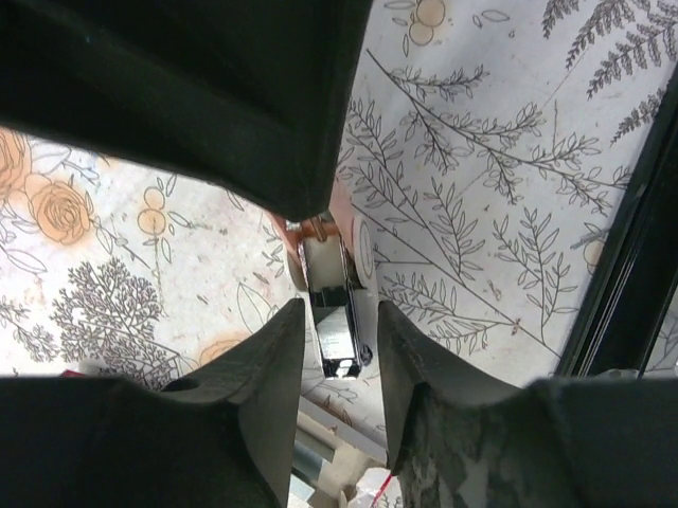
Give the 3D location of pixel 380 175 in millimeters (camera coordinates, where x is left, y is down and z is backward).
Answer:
(-14, -32, -157)

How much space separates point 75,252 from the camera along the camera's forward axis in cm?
18.2

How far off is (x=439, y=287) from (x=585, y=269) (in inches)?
2.13

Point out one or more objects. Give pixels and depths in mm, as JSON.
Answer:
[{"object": "shiny metal staple channel", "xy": [341, 319], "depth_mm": 147}]

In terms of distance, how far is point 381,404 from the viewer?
17.5 cm

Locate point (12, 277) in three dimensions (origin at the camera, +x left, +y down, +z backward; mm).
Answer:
(153, 9, -189)

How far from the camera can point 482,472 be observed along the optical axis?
1.80 inches

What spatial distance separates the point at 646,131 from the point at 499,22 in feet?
0.208

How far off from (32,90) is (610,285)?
6.62 inches

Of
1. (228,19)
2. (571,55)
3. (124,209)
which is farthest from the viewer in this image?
(124,209)

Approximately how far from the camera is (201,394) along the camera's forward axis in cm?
6.5

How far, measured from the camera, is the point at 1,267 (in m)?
0.189

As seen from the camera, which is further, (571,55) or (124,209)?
(124,209)

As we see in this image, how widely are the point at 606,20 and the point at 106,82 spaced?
15.4 cm

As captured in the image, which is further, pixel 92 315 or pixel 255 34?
pixel 92 315

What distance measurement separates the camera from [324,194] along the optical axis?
0.102 meters

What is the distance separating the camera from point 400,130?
0.503 ft

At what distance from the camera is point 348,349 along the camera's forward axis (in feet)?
0.492
